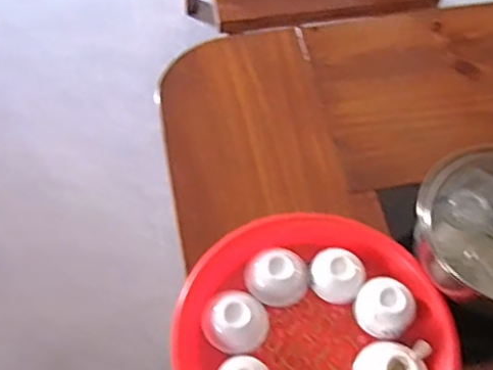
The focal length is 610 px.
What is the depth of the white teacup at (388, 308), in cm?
58.4
